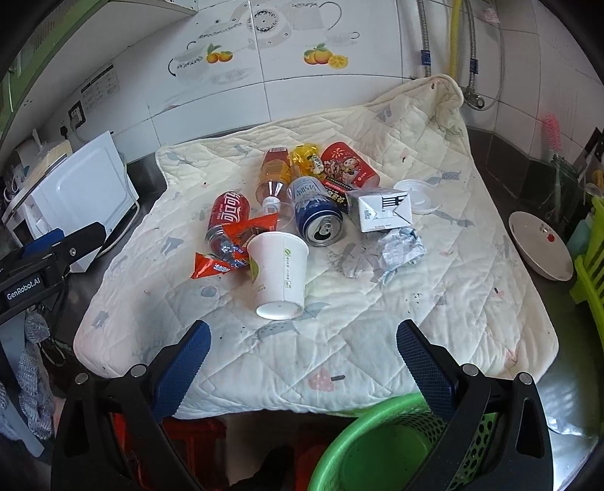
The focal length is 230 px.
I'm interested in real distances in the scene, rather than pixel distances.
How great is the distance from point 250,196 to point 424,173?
36.8 cm

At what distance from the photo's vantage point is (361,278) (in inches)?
11.44

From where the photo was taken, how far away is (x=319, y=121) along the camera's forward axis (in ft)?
1.516

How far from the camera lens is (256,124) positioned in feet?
1.638

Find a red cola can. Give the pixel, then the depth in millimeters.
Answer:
(227,215), 310 millimeters

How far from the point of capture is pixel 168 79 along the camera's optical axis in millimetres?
380

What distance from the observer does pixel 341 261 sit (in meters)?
0.314

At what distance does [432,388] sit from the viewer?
0.226ft

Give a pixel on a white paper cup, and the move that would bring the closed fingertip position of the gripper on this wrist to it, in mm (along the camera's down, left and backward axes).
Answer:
(279, 272), offset (-21, 23, -110)

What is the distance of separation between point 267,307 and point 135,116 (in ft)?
2.124

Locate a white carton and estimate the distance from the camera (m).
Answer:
(385, 213), 0.252 m

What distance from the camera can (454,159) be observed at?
0.382 metres

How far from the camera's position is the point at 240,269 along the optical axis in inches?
12.79

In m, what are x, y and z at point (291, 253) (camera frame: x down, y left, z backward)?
(-0.004, 0.010, -0.257)

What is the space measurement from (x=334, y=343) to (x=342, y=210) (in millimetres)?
228

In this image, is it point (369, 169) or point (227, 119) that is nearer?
point (369, 169)

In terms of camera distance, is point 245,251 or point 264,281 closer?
point 264,281

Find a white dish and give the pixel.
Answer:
[540,246]

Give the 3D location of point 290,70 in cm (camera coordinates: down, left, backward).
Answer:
(-42.1, 2.6, -40.1)

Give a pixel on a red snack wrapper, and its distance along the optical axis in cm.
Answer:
(228,264), 25.5 cm

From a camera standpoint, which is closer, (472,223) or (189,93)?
(472,223)

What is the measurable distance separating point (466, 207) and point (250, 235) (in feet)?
1.253

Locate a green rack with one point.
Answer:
(593, 264)
